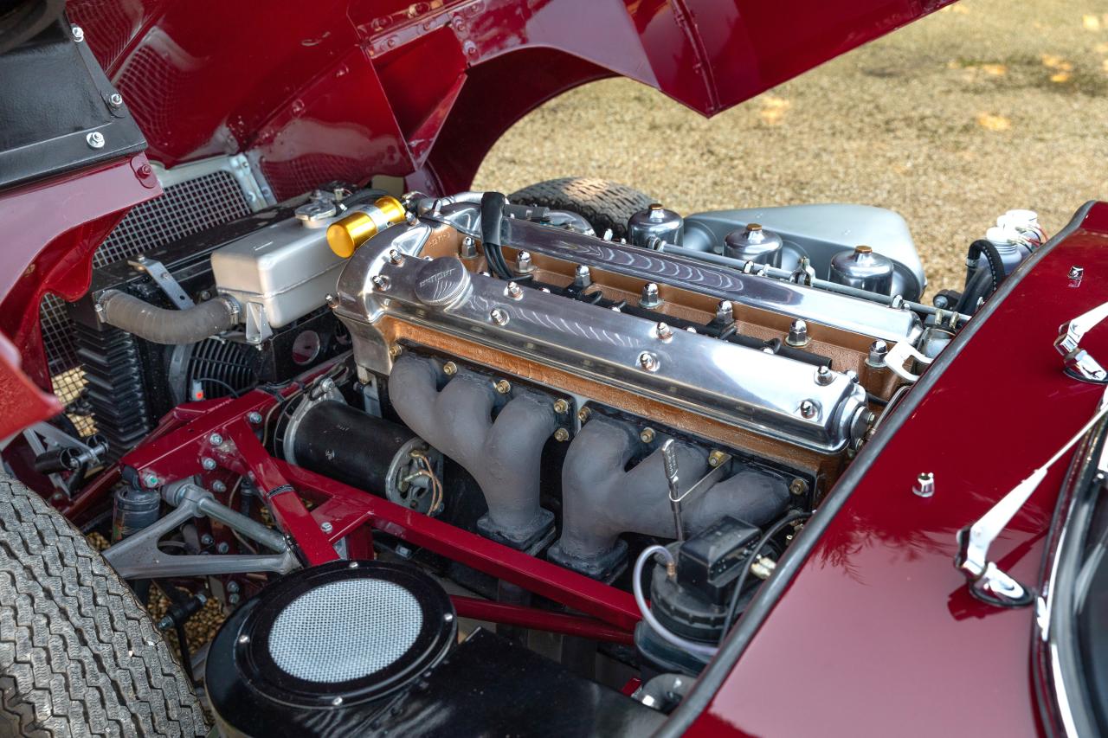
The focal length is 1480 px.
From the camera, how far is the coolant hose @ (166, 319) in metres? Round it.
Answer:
1.7
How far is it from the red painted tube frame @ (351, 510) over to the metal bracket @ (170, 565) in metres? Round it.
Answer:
0.2
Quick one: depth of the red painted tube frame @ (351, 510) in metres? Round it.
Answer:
1.6
